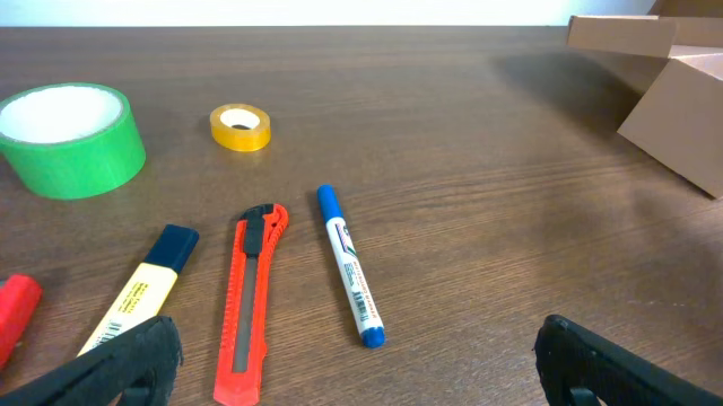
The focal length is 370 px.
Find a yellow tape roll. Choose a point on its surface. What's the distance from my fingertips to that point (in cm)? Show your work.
Where the fingertips would meet: pixel (358, 333), depth ≈ 9.5 cm
Yellow tape roll: pixel (240, 122), depth ≈ 36.4 cm
Forward = object depth - fingertip depth = 36.4 - 9.5 = 26.9 cm
Right of the fingertips ≈ -12.1 cm
Down from the fingertips ≈ -11.5 cm
Straight-line distance = √(forward² + right² + down²) = √(26.9² + (-12.1)² + (-11.5)²) = 31.7 cm
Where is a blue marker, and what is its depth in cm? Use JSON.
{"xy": [369, 326], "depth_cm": 22.7}
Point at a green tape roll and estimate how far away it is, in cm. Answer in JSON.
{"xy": [71, 146], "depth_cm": 25.1}
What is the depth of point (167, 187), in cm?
30.2
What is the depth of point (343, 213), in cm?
31.0
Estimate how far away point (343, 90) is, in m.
0.454
